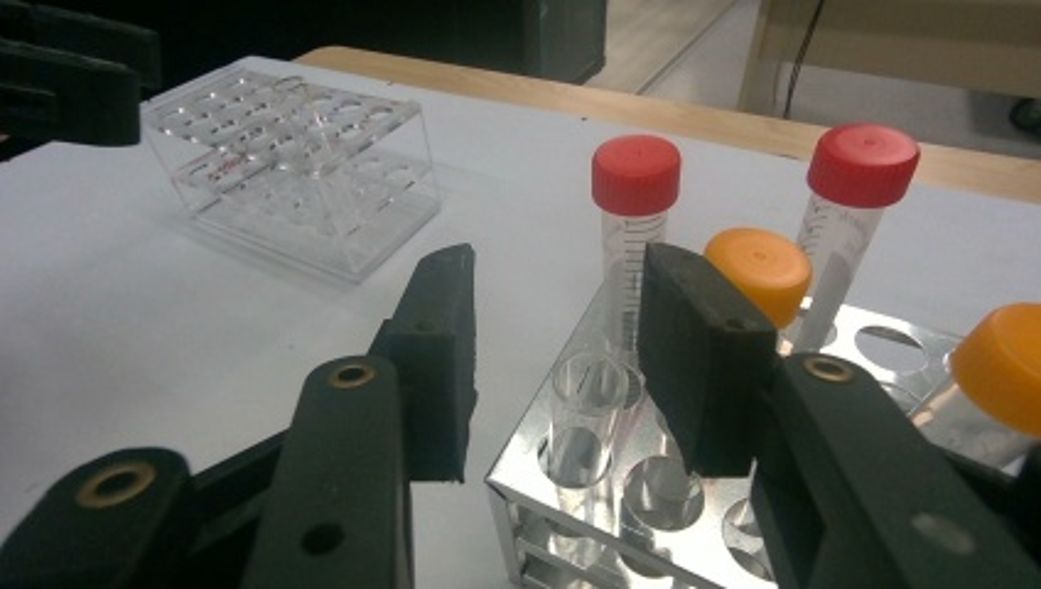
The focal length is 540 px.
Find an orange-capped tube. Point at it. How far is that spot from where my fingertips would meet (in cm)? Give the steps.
Where the fingertips would meet: at (562, 325), depth ≈ 11.2 cm
Orange-capped tube: at (757, 256), depth ≈ 10.4 cm
Ahead = object depth − fingertip depth = 10.4 − 11.2 = -0.8 cm
Right of the fingertips ≈ 3.8 cm
Down from the fingertips ≈ -1.4 cm
Total distance = √(ahead² + right² + down²) = √((-0.8)² + 3.8² + (-1.4)²) = 4.1 cm
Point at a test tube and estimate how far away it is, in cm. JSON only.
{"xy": [865, 155], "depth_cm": 11.8}
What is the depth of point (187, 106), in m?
0.321
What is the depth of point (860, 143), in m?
0.121
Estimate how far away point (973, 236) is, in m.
0.298
